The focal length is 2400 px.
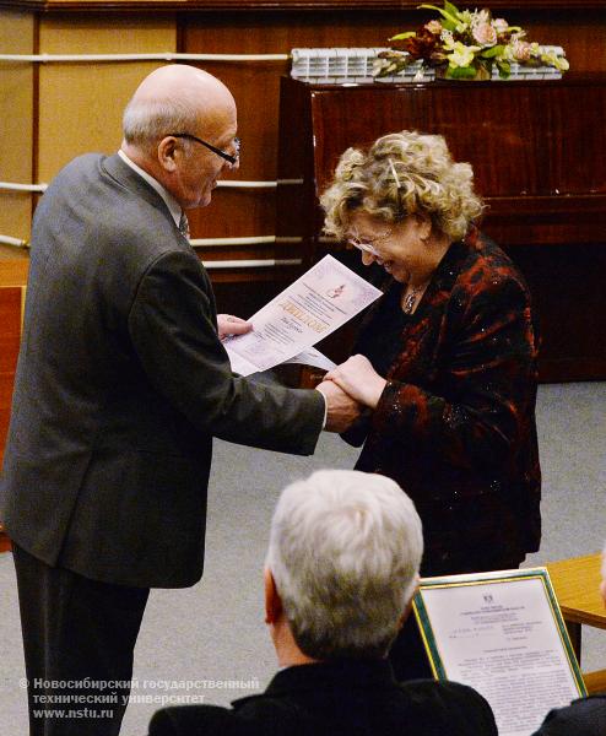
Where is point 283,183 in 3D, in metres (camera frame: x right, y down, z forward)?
(-0.09, -0.83, 10.83)

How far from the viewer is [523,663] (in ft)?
13.8

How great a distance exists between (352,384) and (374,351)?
0.91ft

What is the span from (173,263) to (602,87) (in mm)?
7007

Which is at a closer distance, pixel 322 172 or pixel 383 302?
pixel 383 302

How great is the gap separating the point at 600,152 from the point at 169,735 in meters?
8.39

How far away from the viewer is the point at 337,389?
4816 millimetres

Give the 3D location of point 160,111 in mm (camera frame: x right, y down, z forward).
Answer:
(-259, -466, 4353)

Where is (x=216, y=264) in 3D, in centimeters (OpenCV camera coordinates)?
(-40, -48, 1100)

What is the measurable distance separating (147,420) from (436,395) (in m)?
0.66

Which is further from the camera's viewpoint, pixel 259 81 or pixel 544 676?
pixel 259 81

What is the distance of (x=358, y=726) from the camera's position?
2.84 metres

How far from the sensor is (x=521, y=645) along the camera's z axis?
424 cm

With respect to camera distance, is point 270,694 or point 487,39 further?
point 487,39

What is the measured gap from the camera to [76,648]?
15.0 ft

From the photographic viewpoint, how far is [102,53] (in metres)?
10.4

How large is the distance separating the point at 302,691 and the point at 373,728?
10 centimetres

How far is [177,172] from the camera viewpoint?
4416 mm

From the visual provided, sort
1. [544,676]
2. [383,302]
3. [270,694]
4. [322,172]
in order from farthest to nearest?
1. [322,172]
2. [383,302]
3. [544,676]
4. [270,694]

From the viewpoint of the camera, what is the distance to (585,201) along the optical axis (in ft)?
35.6

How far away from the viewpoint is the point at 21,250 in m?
10.6

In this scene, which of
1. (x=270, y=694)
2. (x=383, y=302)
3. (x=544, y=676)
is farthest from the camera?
(x=383, y=302)

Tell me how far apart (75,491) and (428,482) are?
0.75 m
